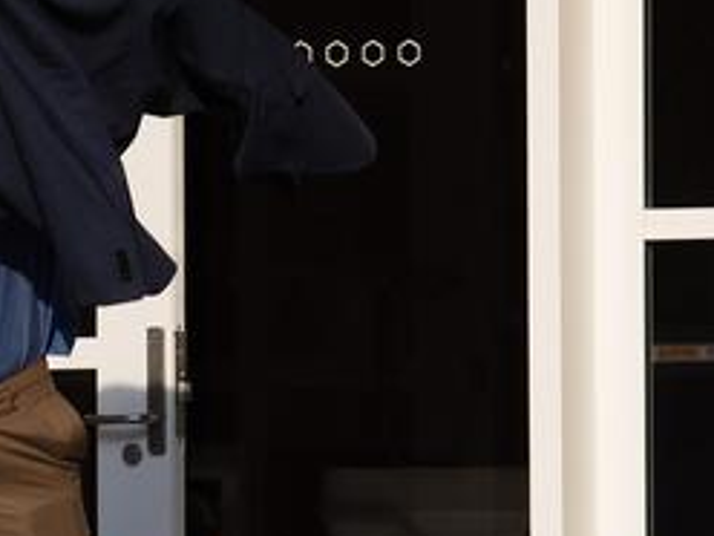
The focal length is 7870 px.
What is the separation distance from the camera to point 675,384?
46.5 ft

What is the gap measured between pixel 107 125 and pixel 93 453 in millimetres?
3158

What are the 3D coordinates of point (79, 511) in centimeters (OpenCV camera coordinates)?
(-42, 37, 1192)

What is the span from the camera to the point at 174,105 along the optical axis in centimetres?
1175

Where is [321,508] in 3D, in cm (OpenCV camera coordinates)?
(-10, 66, 2173)

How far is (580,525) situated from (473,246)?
7.48 metres

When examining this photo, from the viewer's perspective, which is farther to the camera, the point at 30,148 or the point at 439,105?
the point at 439,105

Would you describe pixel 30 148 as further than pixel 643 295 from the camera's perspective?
No

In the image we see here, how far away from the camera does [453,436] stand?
71.3ft

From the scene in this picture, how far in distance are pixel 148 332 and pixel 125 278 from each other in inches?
130

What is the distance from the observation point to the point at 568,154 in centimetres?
1442

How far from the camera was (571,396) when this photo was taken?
14.4 m

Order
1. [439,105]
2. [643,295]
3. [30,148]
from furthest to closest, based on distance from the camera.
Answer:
[439,105]
[643,295]
[30,148]

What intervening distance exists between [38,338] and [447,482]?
9856mm

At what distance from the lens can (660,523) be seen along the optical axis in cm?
1418

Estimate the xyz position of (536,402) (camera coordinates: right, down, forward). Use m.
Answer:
(0.33, 0.25, 14.56)

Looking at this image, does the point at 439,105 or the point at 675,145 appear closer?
the point at 675,145

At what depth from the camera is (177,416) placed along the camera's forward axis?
14.5 metres

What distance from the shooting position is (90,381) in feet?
47.6

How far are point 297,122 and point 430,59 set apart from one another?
9.62 meters

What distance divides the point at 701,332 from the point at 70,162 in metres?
3.15

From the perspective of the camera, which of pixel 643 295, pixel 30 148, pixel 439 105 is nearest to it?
pixel 30 148

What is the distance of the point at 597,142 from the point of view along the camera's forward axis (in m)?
14.2
